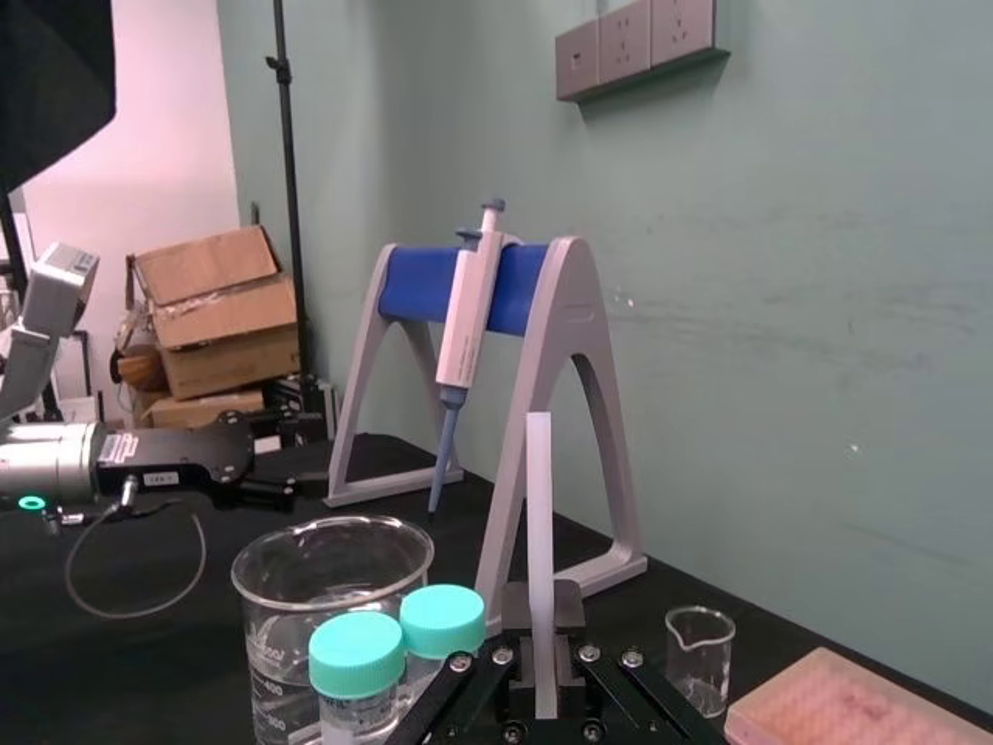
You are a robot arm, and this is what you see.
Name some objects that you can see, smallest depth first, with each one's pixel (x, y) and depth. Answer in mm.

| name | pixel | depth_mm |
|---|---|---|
| pink pipette tip box | [824, 697] | 291 |
| small glass beaker | [292, 581] | 322 |
| small glass beaker | [700, 638] | 365 |
| blue white pipette stand | [548, 297] | 412 |
| white pipette | [478, 259] | 457 |
| wall power socket | [641, 39] | 740 |
| black softbox | [58, 56] | 1039 |
| cardboard box | [166, 413] | 1711 |
| cardboard box | [222, 308] | 1732 |

